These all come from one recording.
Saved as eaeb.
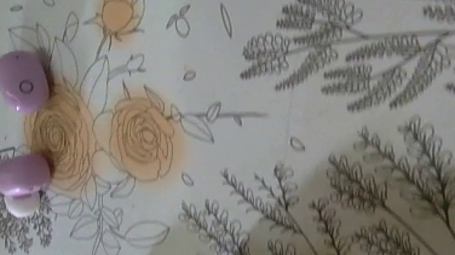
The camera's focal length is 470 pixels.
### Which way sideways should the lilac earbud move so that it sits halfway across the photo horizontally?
right

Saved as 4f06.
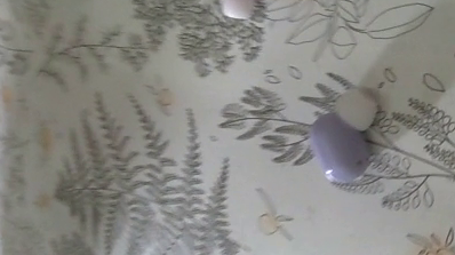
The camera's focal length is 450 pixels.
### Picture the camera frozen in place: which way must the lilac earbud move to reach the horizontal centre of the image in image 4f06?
left

